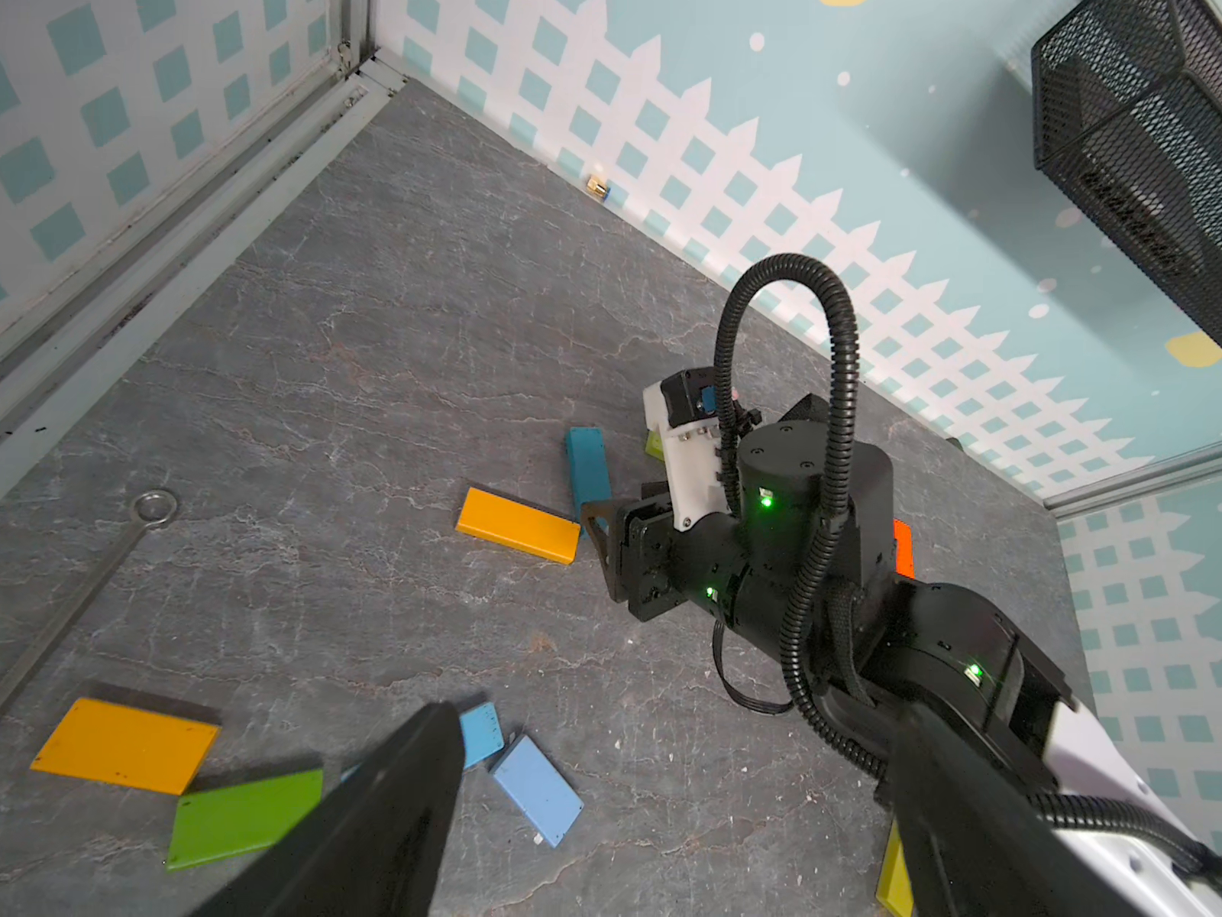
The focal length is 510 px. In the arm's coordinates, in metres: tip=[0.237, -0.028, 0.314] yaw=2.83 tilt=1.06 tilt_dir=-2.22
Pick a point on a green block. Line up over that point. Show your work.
Green block: pixel (240, 819)
Going straight down, the gripper lands at: (430, 740)
Error right in the picture ≈ -0.086 m
Error up in the picture ≈ -0.033 m
Picture right, in the arm's axes = (cos(yaw), sin(yaw)) = (cos(2.83), sin(2.83)) = (-0.952, 0.307)
Picture up, in the arm's axes = (-sin(yaw), cos(yaw)) = (-0.307, -0.952)
Move = error right · picture right + error up · picture up = -0.086 · (-0.952, 0.307) + (-0.033) · (-0.307, -0.952) = (0.092, 0.005) m
New position = tip + move = (0.237, -0.028) + (0.092, 0.005) = (0.329, -0.023) m
Distance to move = √(0.092² + 0.005²) = 0.092 m
Lined up before the move (within 0.02 m)? 0.092 ≥ 0.02, so no
